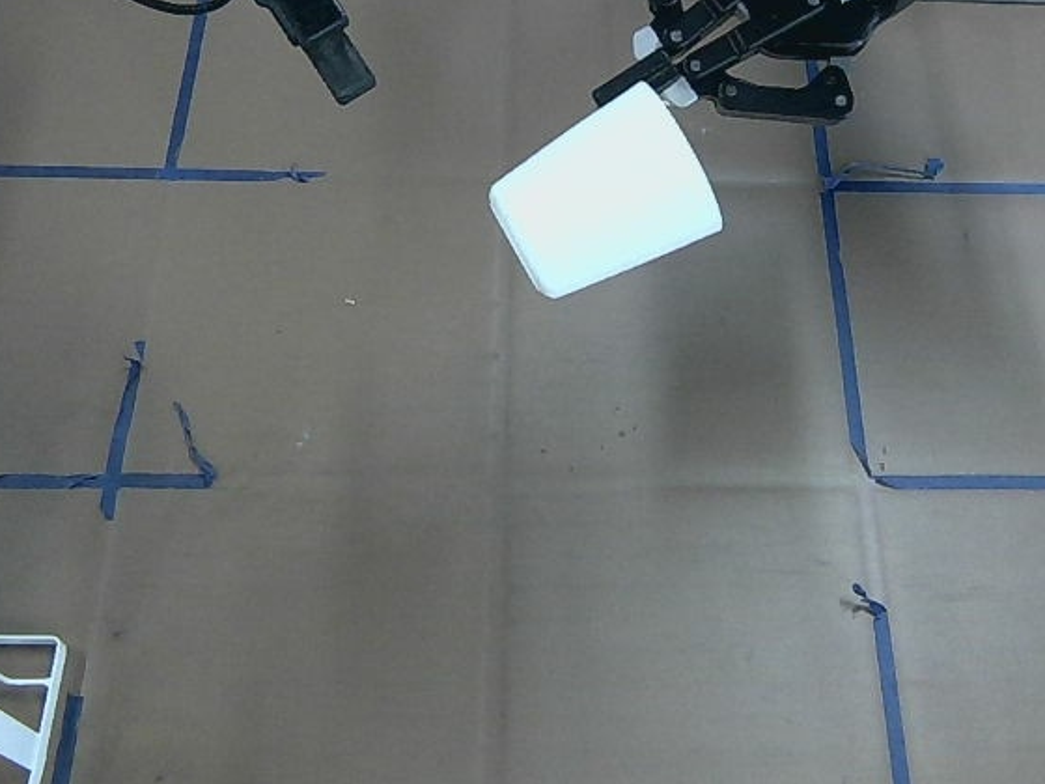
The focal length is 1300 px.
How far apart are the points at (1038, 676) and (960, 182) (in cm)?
37.1
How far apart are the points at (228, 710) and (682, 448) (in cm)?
32.5
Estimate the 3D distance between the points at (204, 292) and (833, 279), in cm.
44.7
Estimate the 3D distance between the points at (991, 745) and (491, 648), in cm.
30.9
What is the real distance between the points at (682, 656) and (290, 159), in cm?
46.3
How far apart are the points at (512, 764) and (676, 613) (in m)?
0.136
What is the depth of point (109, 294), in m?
0.908
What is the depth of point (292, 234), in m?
0.939
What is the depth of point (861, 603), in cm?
82.4
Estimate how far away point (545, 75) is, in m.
1.023
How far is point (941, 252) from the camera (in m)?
0.960
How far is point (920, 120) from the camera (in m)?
1.022
